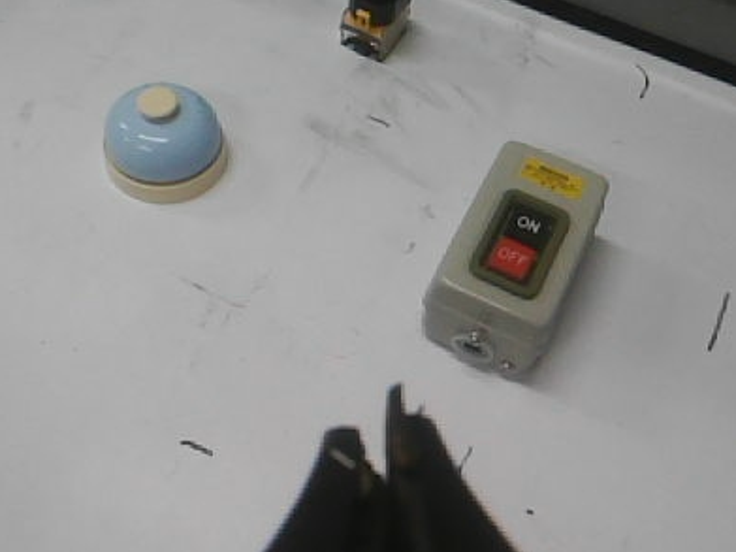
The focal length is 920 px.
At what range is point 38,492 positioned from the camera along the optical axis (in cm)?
38.9

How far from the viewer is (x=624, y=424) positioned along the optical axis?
1.406 feet

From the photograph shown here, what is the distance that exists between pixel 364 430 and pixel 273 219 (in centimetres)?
12.2

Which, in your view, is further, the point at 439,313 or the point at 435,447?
the point at 439,313

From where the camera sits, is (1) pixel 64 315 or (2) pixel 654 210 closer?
(1) pixel 64 315

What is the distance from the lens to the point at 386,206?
484 millimetres

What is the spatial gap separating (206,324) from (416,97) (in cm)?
18.6

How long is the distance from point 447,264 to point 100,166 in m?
0.196

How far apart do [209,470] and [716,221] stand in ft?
0.961

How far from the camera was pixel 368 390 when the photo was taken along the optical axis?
0.427 meters

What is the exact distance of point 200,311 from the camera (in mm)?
441

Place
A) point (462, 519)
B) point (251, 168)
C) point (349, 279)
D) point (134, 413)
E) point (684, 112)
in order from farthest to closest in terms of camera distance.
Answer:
point (684, 112) > point (251, 168) > point (349, 279) > point (134, 413) > point (462, 519)

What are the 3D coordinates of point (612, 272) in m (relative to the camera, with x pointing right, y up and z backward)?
(0.124, 0.002, -0.473)

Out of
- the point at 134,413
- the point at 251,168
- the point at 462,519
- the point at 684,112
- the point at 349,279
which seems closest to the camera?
the point at 462,519

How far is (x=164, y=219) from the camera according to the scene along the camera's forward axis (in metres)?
0.467

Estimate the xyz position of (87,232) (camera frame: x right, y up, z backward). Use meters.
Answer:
(-0.139, 0.022, -0.459)

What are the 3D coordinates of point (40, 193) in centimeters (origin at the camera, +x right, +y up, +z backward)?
(-16.6, 4.2, -46.9)

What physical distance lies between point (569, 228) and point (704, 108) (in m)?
0.175

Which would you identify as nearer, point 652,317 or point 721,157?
point 652,317

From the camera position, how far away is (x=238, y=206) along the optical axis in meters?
0.476

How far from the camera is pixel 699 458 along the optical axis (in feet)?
1.387

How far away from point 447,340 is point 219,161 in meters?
0.151

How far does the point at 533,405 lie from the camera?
0.429 metres
